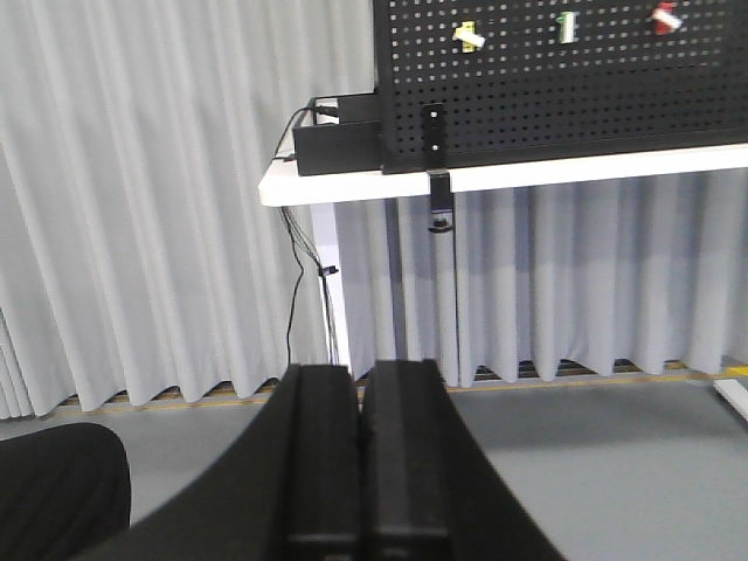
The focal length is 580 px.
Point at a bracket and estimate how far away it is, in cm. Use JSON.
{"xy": [433, 113], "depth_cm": 80.0}
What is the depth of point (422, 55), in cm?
77.6
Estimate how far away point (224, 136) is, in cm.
156.3
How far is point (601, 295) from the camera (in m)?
1.653
